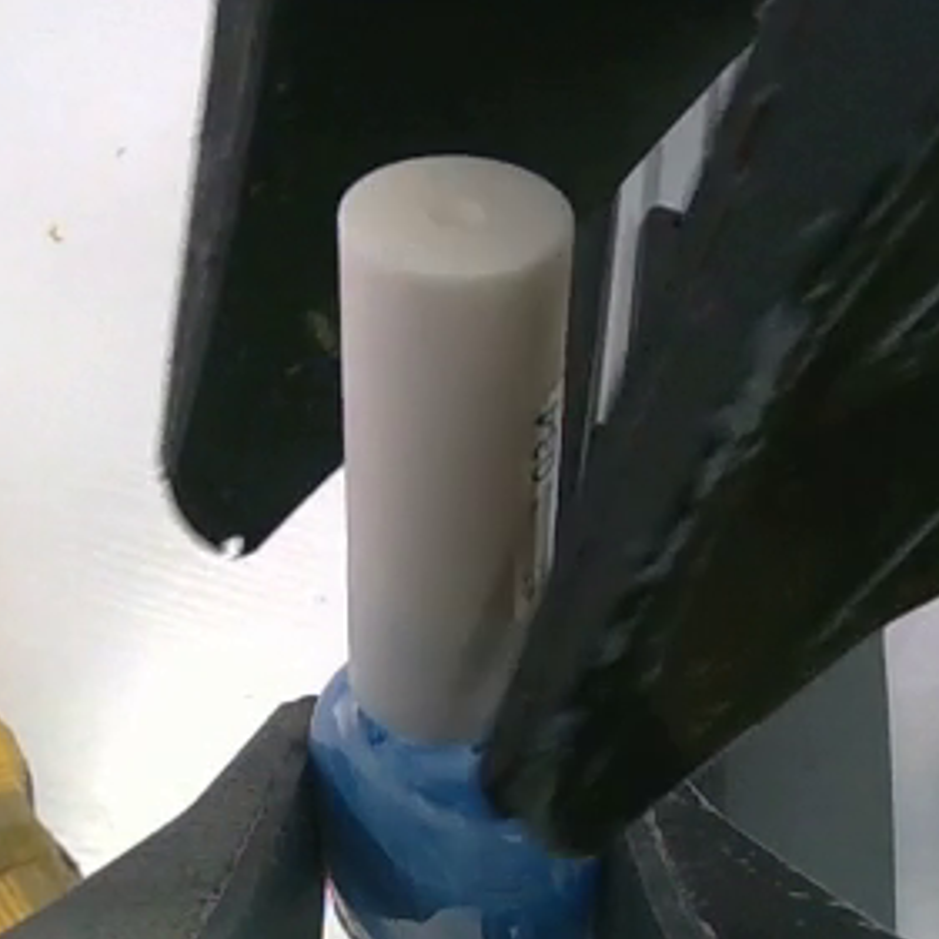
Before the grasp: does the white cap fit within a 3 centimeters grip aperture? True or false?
true

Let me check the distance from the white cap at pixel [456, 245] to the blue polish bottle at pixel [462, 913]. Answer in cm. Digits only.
6.2

